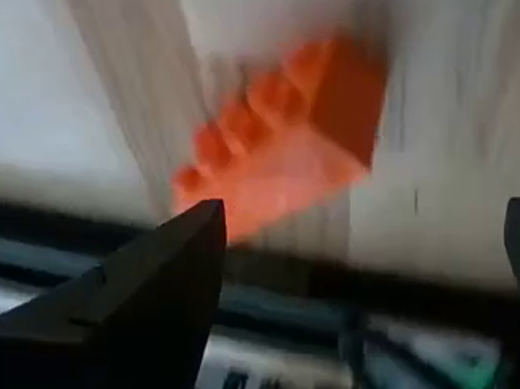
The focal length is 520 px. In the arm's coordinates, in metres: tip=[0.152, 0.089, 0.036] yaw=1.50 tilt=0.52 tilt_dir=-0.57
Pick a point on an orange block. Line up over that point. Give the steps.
Orange block: pixel (288, 138)
Where the gripper would land: (387, 136)
Offset right in the picture ≈ -0.022 m
Offset up in the picture ≈ 0.002 m
Picture right, in the arm's axes = (cos(yaw), sin(yaw)) = (cos(1.50), sin(1.50)) = (0.071, 0.997)
Picture up, in the arm's axes = (-sin(yaw), cos(yaw)) = (-0.997, 0.071)
Move = offset right × picture right + offset up × picture up = -0.022 × (0.071, 0.997) + 0.002 × (-0.997, 0.071) = (-0.004, -0.022) m
Goal = tip + move = (0.152, 0.089) + (-0.004, -0.022) = (0.148, 0.067) m
Distance to move = √((-0.004)² + (-0.022)²) = 0.022 m
Lined up to begin with (within 0.02 m)? 0.022 ≥ 0.02, so no
